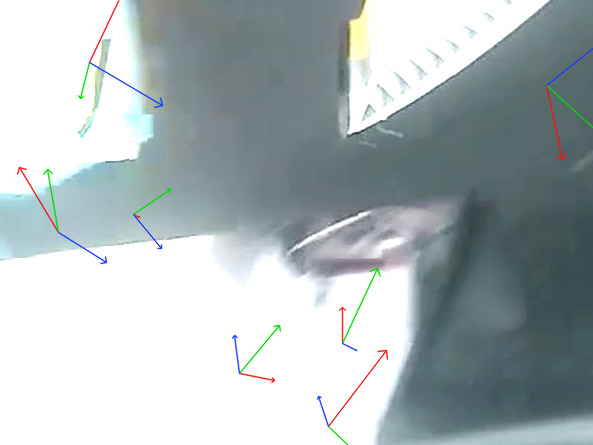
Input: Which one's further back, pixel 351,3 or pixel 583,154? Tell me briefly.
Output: I think pixel 583,154.
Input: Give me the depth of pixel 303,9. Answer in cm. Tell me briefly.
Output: I'd say 44.3 cm.
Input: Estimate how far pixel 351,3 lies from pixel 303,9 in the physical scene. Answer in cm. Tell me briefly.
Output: Roughly 3.1 cm in a straight line.
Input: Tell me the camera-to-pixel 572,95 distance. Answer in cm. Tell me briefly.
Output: About 49.2 cm from the camera.
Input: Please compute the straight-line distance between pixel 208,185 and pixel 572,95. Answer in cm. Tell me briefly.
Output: Somewhere around 31.1 cm.
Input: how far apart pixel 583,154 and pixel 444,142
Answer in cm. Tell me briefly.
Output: Around 10.8 cm, point to point.
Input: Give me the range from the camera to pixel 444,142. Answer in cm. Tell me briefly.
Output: Around 54.7 cm.
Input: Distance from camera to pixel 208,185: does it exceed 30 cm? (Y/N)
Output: Y
